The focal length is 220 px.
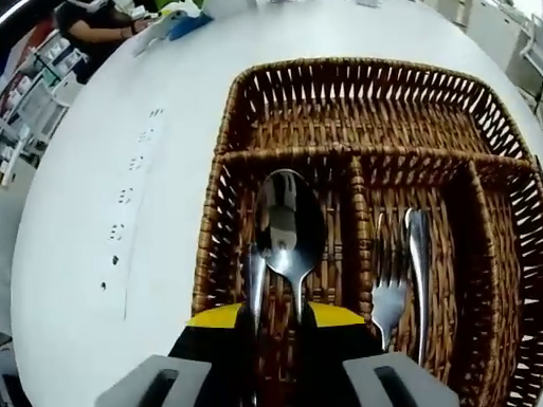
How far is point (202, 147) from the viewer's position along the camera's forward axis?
0.206 metres

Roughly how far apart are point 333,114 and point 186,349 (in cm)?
19.5

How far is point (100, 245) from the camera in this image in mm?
192

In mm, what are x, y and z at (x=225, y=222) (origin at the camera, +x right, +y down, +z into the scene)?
(-29, 12, 140)

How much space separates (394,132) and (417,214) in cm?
7.4

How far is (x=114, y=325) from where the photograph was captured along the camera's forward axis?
0.495ft

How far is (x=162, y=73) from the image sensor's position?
31.6 cm

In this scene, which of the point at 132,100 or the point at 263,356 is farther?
the point at 132,100

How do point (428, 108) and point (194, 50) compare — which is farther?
point (194, 50)

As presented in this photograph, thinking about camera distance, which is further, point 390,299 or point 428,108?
point 428,108

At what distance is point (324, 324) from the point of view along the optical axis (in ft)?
0.281

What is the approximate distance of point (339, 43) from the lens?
0.243m

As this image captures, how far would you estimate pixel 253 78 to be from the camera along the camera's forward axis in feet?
0.548

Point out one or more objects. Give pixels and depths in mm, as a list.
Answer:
- shiny spoon (290, 221): 116 mm
- brown wicker basket (224, 173): 135 mm
- fork (388, 295): 116 mm

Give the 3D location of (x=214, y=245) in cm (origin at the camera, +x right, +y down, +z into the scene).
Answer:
(-3.3, 2.4, 12.4)

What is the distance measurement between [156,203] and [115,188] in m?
0.081

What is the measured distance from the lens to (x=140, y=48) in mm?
437

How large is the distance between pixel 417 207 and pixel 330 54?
21.8 centimetres
